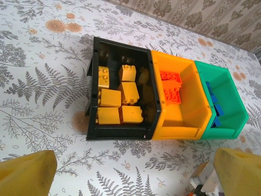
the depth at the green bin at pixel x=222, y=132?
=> 36.6 centimeters
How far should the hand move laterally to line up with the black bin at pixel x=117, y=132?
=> 2.6 centimeters left
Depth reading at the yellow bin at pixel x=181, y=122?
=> 37.9 centimeters
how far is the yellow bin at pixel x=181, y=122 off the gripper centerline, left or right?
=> 11.5 centimeters right
